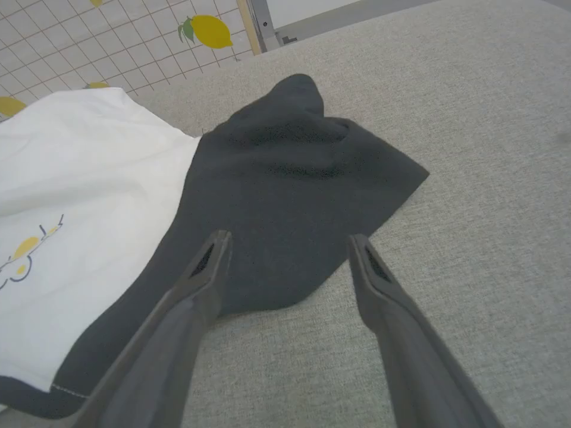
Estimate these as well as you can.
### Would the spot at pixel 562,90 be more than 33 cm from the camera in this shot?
no

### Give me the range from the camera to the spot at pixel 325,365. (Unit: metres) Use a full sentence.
From where the picture was taken, the spot at pixel 325,365 is about 0.145 m away.

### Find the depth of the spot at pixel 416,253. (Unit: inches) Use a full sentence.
Measured from the camera, the spot at pixel 416,253 is 6.5 in away.

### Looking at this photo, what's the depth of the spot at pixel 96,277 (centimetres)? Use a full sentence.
The camera sees the spot at pixel 96,277 at a depth of 18.0 cm.

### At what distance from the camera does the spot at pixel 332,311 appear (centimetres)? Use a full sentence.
The camera is separated from the spot at pixel 332,311 by 15.7 cm.

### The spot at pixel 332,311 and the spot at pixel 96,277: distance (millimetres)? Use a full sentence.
From the spot at pixel 332,311 to the spot at pixel 96,277 it is 147 mm.

